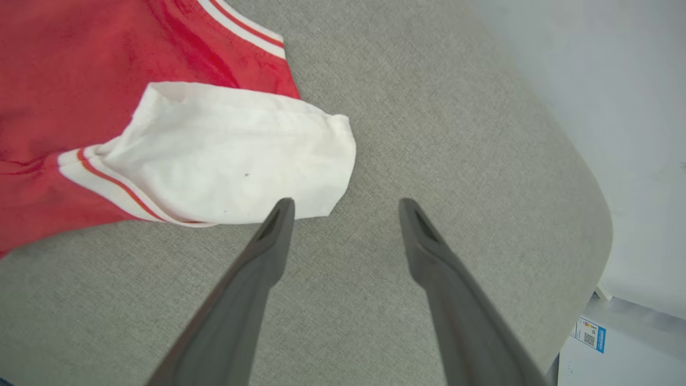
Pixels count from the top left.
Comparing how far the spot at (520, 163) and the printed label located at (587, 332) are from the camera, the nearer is the spot at (520, 163).
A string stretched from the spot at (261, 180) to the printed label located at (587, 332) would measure 1.097 m.
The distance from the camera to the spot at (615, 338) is 0.687 m.
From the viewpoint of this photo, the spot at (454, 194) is 0.235 m away.
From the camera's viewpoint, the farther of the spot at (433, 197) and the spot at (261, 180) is the spot at (433, 197).
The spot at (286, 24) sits 0.190 m from the camera.
